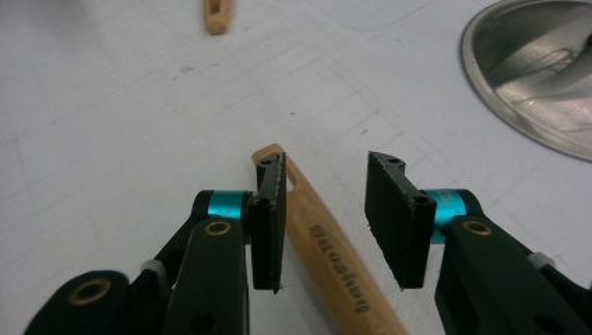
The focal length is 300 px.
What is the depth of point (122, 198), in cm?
16.3
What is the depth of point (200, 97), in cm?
19.6
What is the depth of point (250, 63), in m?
0.209
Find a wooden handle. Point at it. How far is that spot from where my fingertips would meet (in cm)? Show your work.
Where the fingertips would meet: at (320, 184), depth ≈ 11.2 cm
Wooden handle: at (365, 316), depth ≈ 11.7 cm
Ahead = object depth - fingertip depth = 11.7 - 11.2 = 0.5 cm
Right of the fingertips ≈ 1.8 cm
Down from the fingertips ≈ 5.1 cm
Total distance = √(ahead² + right² + down²) = √(0.5² + 1.8² + 5.1²) = 5.4 cm
